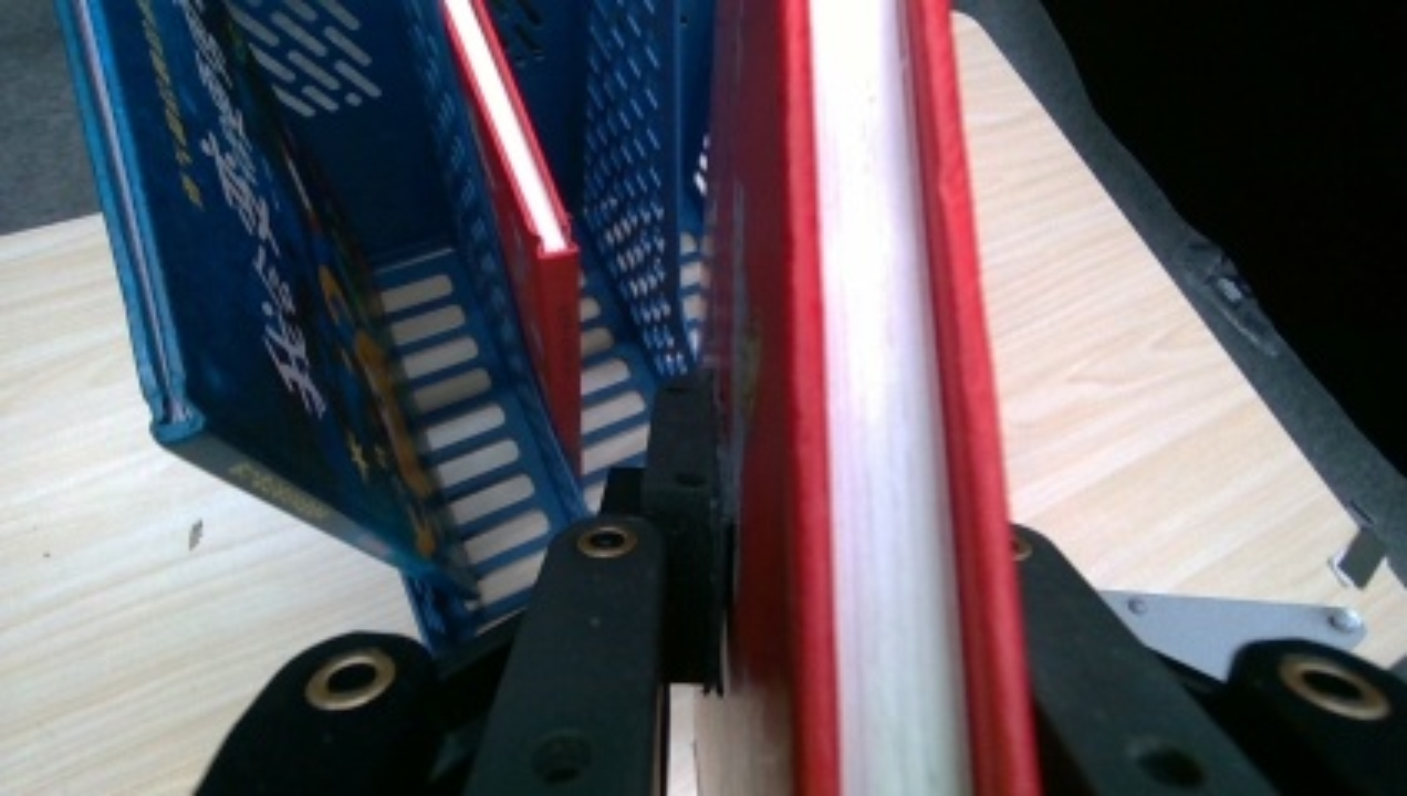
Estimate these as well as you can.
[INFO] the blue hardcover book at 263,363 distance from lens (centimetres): 16.4
